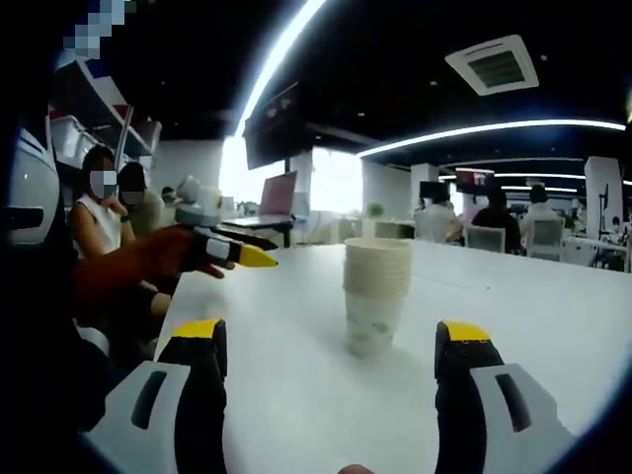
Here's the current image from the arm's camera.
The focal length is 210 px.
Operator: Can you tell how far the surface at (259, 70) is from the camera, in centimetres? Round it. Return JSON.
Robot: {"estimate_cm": 212}
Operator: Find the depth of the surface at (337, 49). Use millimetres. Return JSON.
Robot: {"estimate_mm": 1800}
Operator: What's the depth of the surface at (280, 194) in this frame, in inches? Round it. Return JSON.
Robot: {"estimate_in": 42}
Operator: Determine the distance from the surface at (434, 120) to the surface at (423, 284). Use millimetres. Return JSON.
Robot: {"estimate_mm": 4056}
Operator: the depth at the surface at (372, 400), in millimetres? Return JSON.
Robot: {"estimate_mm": 137}
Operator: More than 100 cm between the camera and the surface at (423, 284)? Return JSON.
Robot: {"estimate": false}
